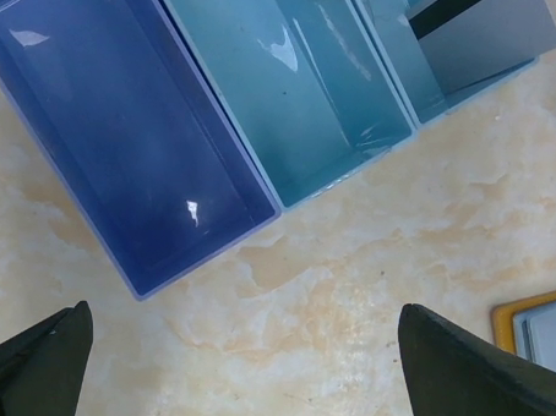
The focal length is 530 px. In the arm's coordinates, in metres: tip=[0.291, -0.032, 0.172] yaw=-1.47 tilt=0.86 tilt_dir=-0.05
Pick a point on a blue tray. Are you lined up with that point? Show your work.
Blue tray: pixel (63, 17)
Spot straight below the gripper: (195, 276)
Offset right in the image ≈ -0.071 m
Offset up in the image ≈ 0.139 m
Image right, in the arm's axes = (cos(yaw), sin(yaw)) = (cos(-1.47), sin(-1.47)) = (0.101, -0.995)
Image up, in the arm's axes = (-sin(yaw), cos(yaw)) = (0.995, 0.101)
Move = offset right · image right + offset up · image up = -0.071 · (0.101, -0.995) + 0.139 · (0.995, 0.101) = (0.131, 0.085) m
New position = tip + move = (0.291, -0.032) + (0.131, 0.085) = (0.422, 0.053) m
Distance to move = √(0.131² + 0.085²) = 0.156 m
Lined up (within 0.02 m)? 0.156 ≥ 0.02, so no
